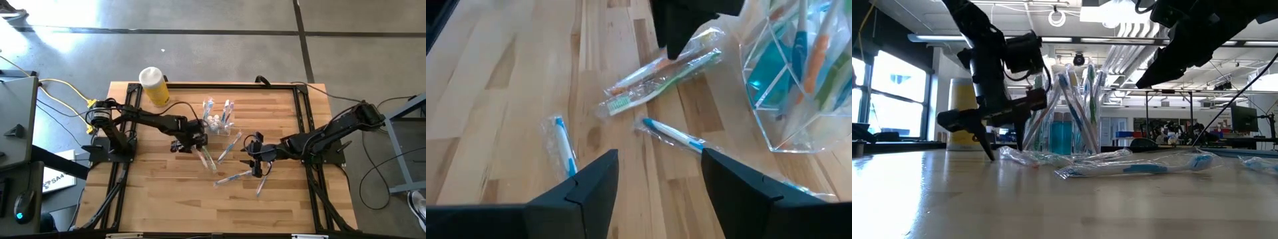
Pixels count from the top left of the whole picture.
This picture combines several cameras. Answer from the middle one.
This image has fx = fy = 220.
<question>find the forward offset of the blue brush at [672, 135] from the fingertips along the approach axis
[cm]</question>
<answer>13</answer>
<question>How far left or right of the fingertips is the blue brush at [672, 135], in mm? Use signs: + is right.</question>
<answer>+23</answer>
